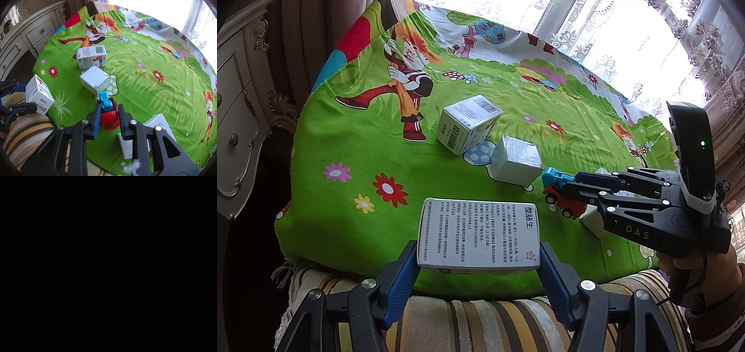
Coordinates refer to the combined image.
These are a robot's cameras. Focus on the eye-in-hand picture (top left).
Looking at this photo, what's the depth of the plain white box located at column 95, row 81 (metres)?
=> Looking through the camera, the plain white box located at column 95, row 81 is about 0.146 metres away.
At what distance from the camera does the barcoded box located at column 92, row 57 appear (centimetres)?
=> In camera coordinates, the barcoded box located at column 92, row 57 has a depth of 17.3 centimetres.
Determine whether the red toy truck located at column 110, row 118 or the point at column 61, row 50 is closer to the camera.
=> Between the red toy truck located at column 110, row 118 and the point at column 61, row 50, the one that comes first in depth is the red toy truck located at column 110, row 118.
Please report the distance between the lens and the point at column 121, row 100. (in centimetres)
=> The point at column 121, row 100 appears at a camera distance of 16.7 centimetres.
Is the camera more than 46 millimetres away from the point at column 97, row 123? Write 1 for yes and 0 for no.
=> 1
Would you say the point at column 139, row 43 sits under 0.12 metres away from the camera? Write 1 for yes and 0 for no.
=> 0
